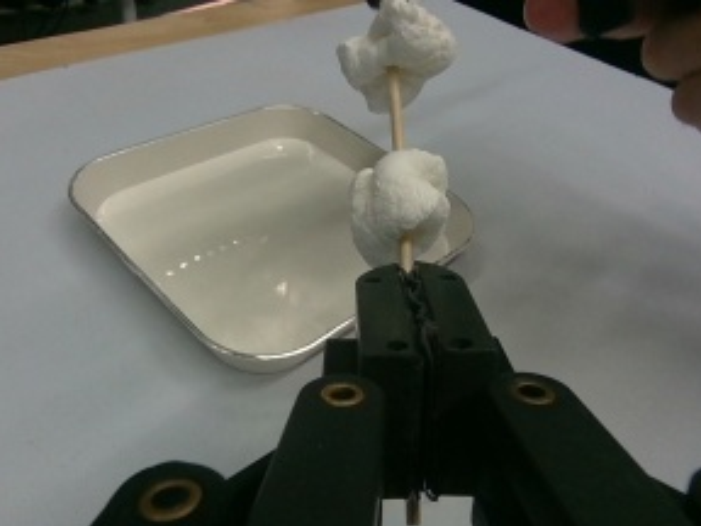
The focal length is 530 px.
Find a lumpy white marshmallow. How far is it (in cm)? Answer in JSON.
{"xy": [397, 208], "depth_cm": 11.9}
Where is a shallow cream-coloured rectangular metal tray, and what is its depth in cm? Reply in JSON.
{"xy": [144, 157], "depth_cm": 26.8}
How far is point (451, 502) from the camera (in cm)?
17.7
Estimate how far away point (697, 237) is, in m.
0.309
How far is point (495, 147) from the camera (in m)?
0.351
